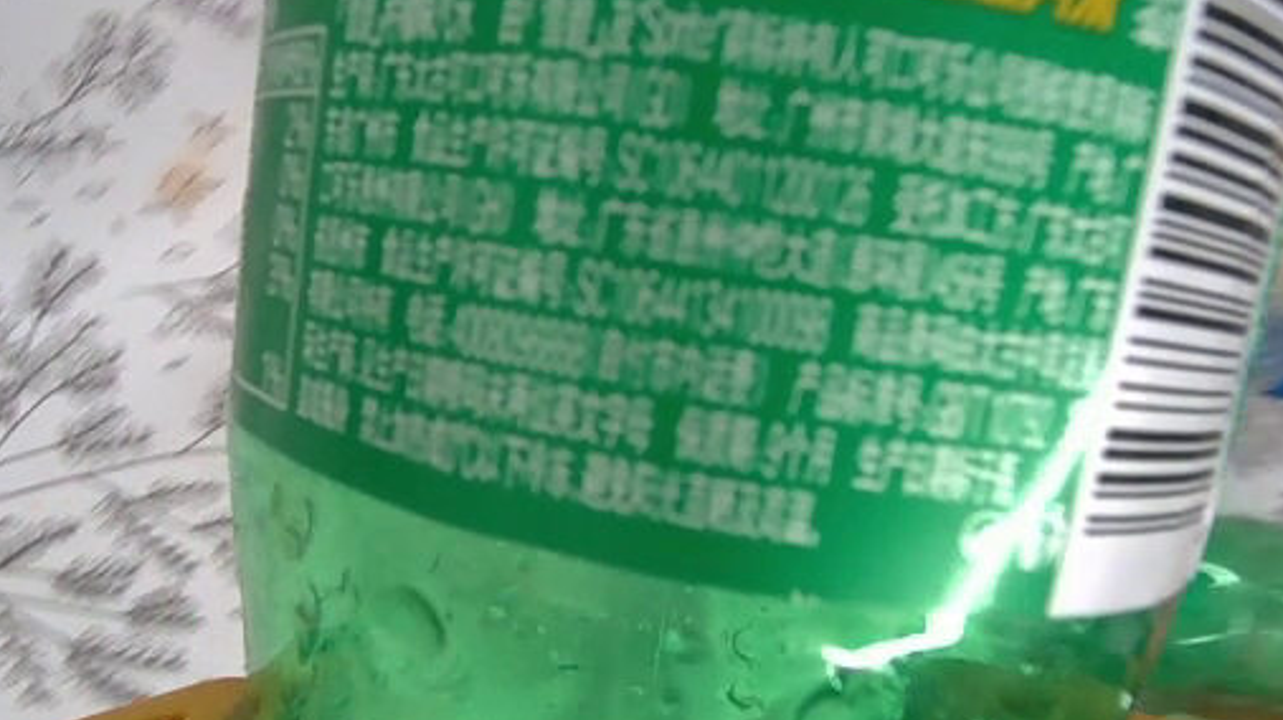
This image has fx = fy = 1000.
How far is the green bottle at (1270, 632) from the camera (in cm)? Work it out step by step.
Real size ≈ 5.7 cm
Opposite edges: (1267, 703), (1276, 526)
Size in pixels = √((1276 − 1267)² + (703 − 526)²) = 177 px
Depth = focal length × real size ÷ size in pixels = 1000 × 5.7 ÷ 177 = 32.2 cm
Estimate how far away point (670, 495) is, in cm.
5.7
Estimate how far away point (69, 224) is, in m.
0.23
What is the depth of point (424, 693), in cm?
6.2
